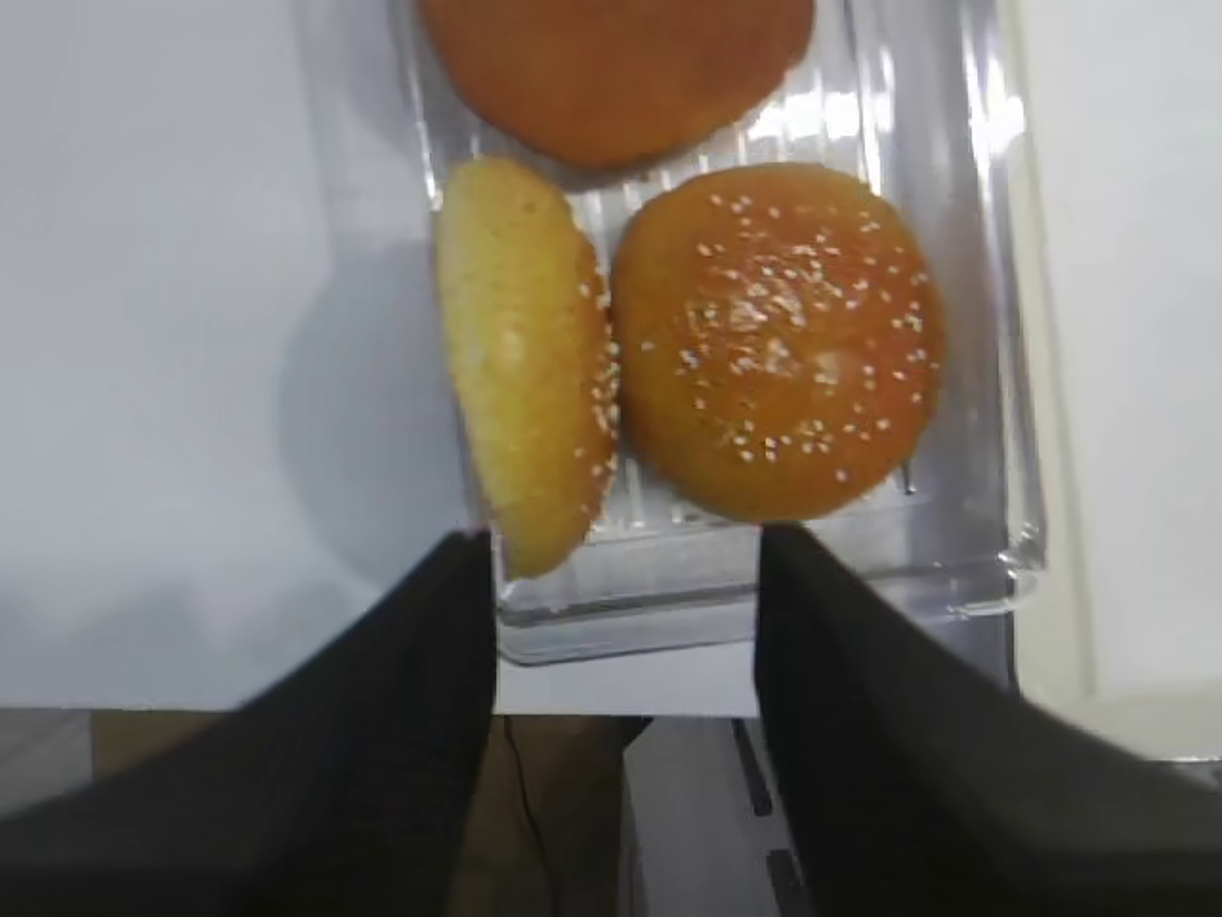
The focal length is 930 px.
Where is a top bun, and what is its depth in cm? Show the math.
Pixel: (600, 85)
Endpoints: (457, 84), (778, 84)
Size in pixels = 778 - 457 = 321 px
True size ≈ 8.1 cm
Depth = focal length * true size / size in pixels = 930 * 8.1 / 321 = 23.5 cm
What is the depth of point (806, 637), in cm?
9.6
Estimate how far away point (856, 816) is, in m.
0.08
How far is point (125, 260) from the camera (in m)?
0.27
